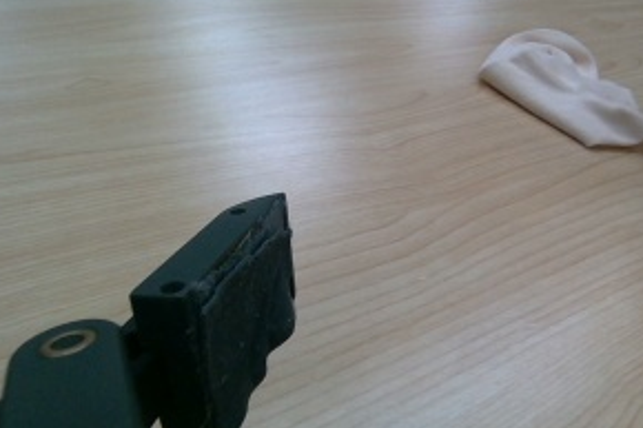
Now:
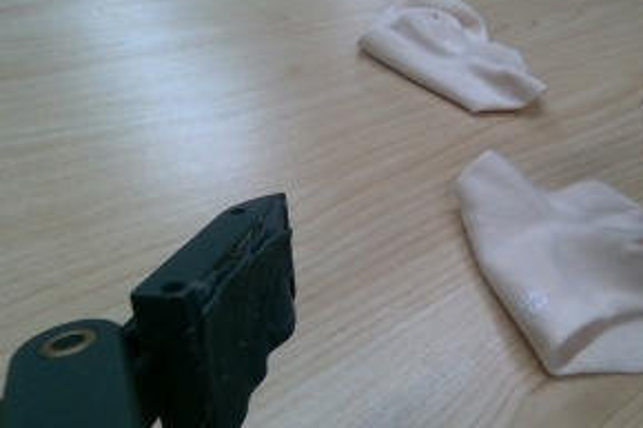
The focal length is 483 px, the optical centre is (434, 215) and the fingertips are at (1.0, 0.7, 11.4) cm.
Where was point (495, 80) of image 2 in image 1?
[610, 117]
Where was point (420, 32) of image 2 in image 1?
[538, 67]
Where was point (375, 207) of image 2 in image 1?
[503, 227]
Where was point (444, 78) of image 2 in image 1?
[561, 112]
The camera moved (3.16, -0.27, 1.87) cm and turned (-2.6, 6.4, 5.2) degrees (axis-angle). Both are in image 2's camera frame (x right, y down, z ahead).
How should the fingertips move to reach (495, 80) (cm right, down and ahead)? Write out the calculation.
In image 1: (610, 117)
Lens distortion: small
With the camera's turn undone = (610, 117) rotated by (2.6, -6.4, -5.2) degrees = (542, 85)
Shift in x = 542 − 495 = 47 px
Pixels from centre = 542 − 434 = 108 px
Depth = (focal length × move right − pixels from centre × move ahead) ÷ shift = (483 × 3.16 − 108 × 1.87) ÷ 47 = (1526.28 − 201.96) ÷ 47 = 1324.32 ÷ 47 = 28.2 cm
Right of the camera = (x − centre x) × depth ÷ focal length = (495 − 434) × 28.2 ÷ 483 = 3.6 cm
Down from the camera = (y − centre y) × depth ÷ focal length = (80 − 215) × 28.2 ÷ 483 = -7.9 cm
From the fingertips = (right, down, depth) − fingertips = (3.6, -7.9, 28.2) − (1.0, 0.7, 11.4) = (2.6, -8.6, 16.8) cm
If I closed now, would that point be between the fingertips? no
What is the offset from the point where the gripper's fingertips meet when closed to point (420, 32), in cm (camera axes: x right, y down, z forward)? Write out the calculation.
In image 1: (538, 67)
Lens distortion: small
With the camera's turn undone = (538, 67) rotated by (2.6, -6.4, -5.2) degrees = (469, 39)
Shift in x = 469 − 420 = 49 px
Pixels from centre = 469 − 434 = 35 px
Depth = (focal length × move right − pixels from centre × move ahead) ÷ shift = (483 × 3.16 − 35 × 1.87) ÷ 49 = (1526.28 − 65.45) ÷ 49 = 1460.83 ÷ 49 = 29.8 cm
Right of the camera = (x − centre x) × depth ÷ focal length = (420 − 434) × 29.8 ÷ 483 = -0.9 cm
Down from the camera = (y − centre y) × depth ÷ focal length = (32 − 215) × 29.8 ÷ 483 = -11.3 cm
From the fingertips = (right, down, depth) − fingertips = (-0.9, -11.3, 29.8) − (1.0, 0.7, 11.4) = (-1.9, -12.0, 18.4) cm
If I closed now, would that point be between the fingertips? no
